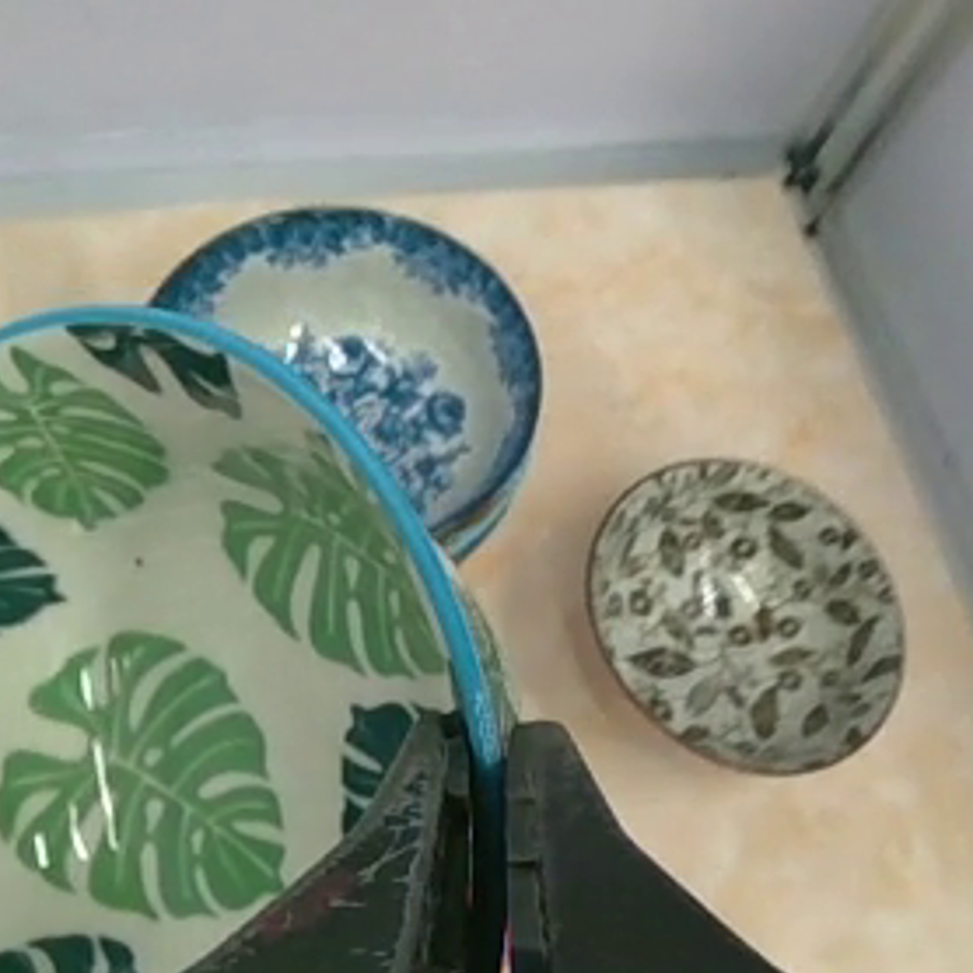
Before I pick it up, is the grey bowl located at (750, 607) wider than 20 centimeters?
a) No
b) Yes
a)
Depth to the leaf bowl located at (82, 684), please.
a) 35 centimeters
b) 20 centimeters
b)
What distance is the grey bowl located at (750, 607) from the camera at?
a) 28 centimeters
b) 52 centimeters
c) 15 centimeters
b)
